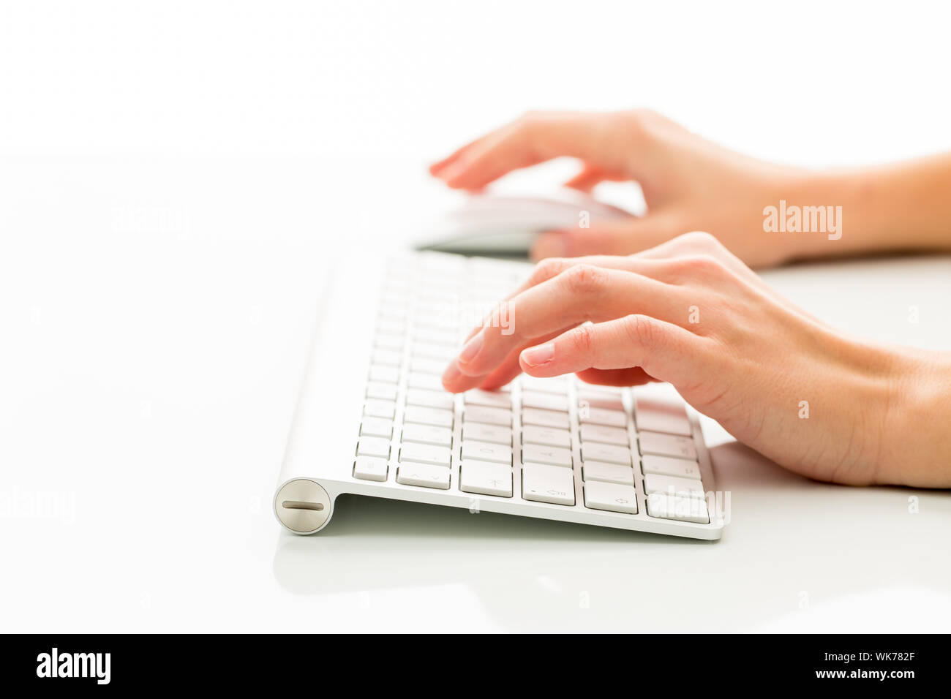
1. Estimate the depth separation of the blurred mouse at column 513, row 223 relative to the keycap at column 672, row 486. Give it in cm.
19.3 centimetres behind.
2. Estimate the depth separation of the spot at pixel column 565, row 210 relative to the keyboard at column 483, row 427. Give it in cm.
18.2 centimetres behind.
3. Estimate the depth separation of the spot at pixel column 82, row 316 relative to the spot at pixel column 914, row 579. Give it in cm.
12.7 centimetres behind.
4. Estimate the depth separation of the spot at pixel column 650, row 123 relative to the silver cylindrical end cap at column 303, row 505. Give it in cm.
21.9 centimetres behind.
5. How much is the distance from the keyboard at column 483, row 427 to the blurred mouse at column 513, row 223? Give it in cm.
Somewhere around 19.5 centimetres.
6. depth from camera for the keyboard key at column 678, row 509
Give it in cm.
Around 49.3 centimetres.
